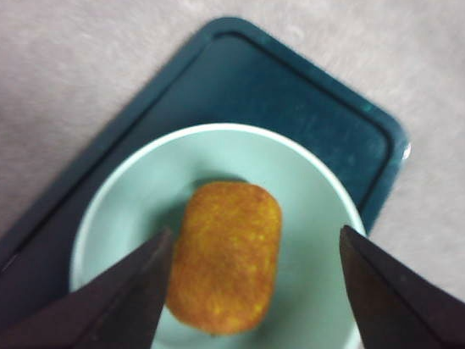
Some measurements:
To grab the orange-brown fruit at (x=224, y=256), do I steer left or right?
left
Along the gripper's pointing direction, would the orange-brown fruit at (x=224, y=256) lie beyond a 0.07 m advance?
nope
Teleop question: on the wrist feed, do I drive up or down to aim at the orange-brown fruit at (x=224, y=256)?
down
